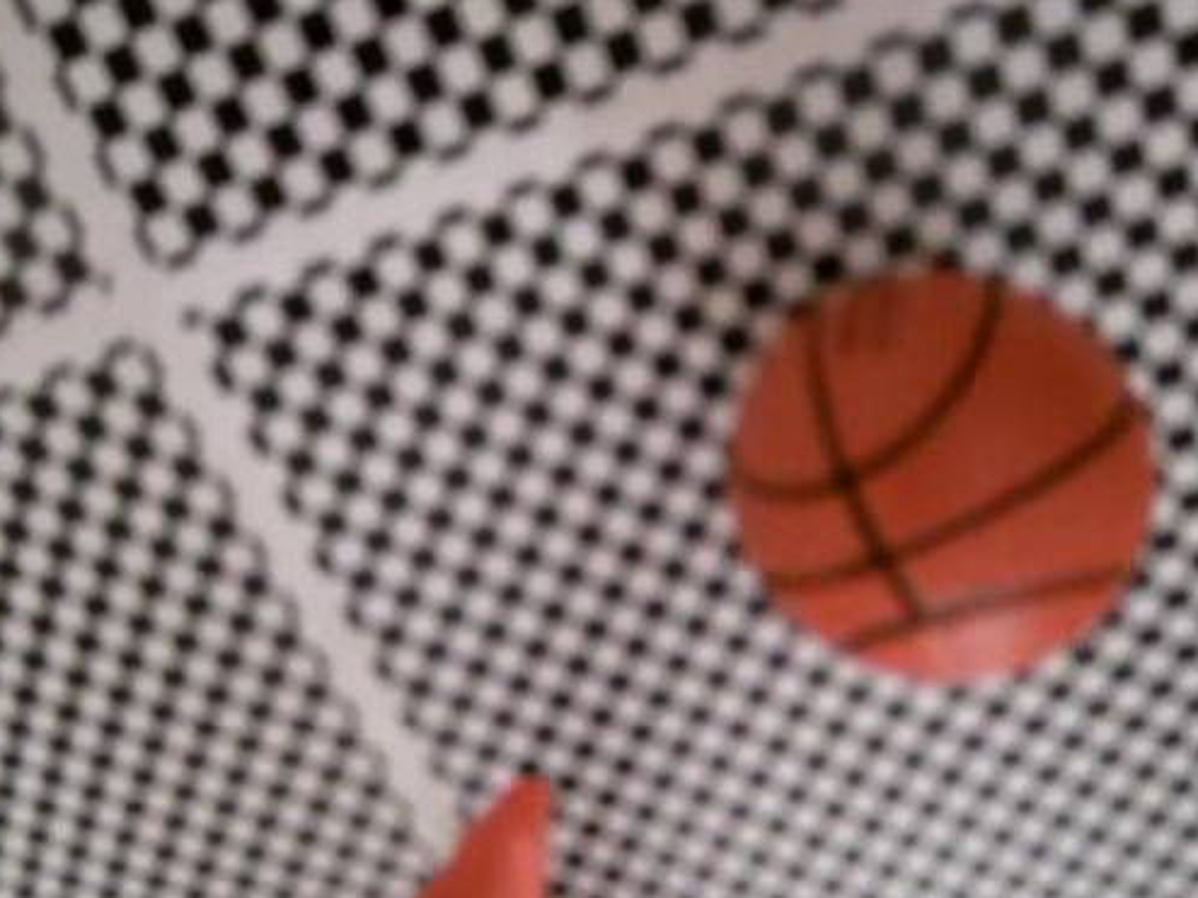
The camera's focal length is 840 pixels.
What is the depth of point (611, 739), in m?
0.173
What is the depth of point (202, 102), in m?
0.136
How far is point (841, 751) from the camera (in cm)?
17.3
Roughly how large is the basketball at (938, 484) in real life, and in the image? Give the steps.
Real span ≈ 5.1 cm
Endpoints: (877, 661), (1008, 286)
Apparent span = √((1008 − 877)² + (661 − 286)²) = 397 px
